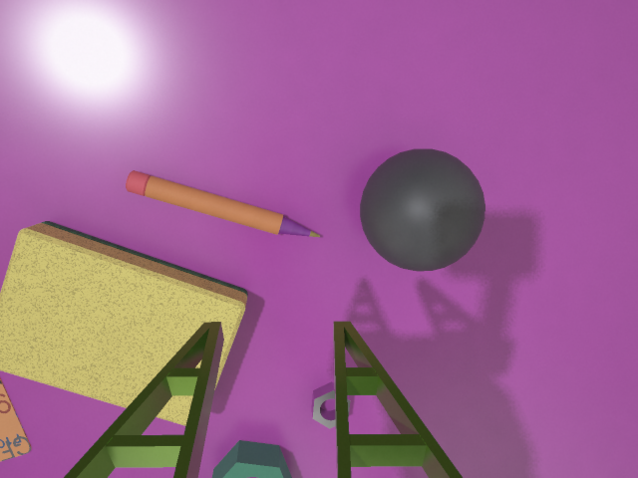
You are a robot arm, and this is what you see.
### Depth of the sponge at pixel x=105, y=315 from the viewer?
[A] 5.5 inches
[B] 3.2 inches
[C] 9.3 inches
C

### depth of the ball at pixel x=422, y=209
[A] 12.9 inches
[B] 20.2 inches
[C] 8.3 inches
[D] 5.3 inches
C

### distance camera the spot at pixel x=407, y=8
[A] 9.8 inches
[B] 6.2 inches
A

### Distance from camera to the nut at pixel x=319, y=399: does it exceed 7 inches?
[A] No
[B] Yes
B

